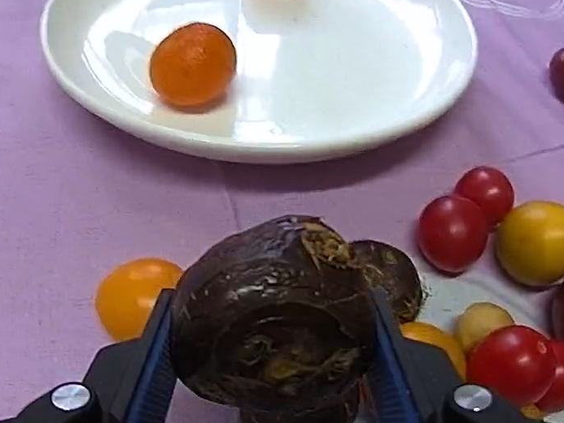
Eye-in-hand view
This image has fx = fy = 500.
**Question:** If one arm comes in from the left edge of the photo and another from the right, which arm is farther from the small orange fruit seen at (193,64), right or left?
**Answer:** right

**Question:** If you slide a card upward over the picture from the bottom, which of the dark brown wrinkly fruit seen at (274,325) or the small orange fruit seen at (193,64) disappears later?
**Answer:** the small orange fruit

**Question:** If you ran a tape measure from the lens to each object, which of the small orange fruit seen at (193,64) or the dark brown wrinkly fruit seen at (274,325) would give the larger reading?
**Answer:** the small orange fruit

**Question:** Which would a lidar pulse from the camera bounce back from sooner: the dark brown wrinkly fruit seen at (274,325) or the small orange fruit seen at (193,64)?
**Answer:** the dark brown wrinkly fruit

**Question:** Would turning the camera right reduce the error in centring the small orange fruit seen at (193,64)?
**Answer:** no

